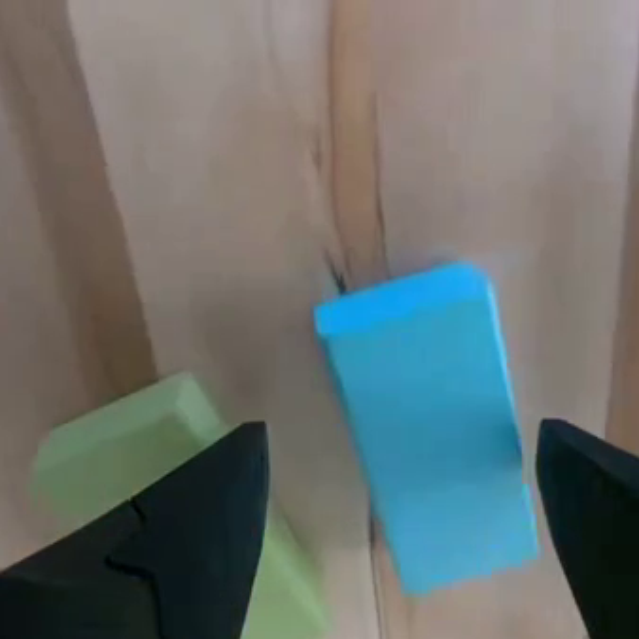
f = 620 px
If the camera image is displayed rotated a half-turn, which side, right or left, would the light green block at pixel <137, 450> be on relative to the teal bar?
Right.
Suppose you stand behind the camera facing the same way. Which shoulder, right or left, is the teal bar closer to?
Right.
If the image gets a direction arrow showing which way the light green block at pixel <137, 450> must move to reach the gripper, does it point right or left?
Right.
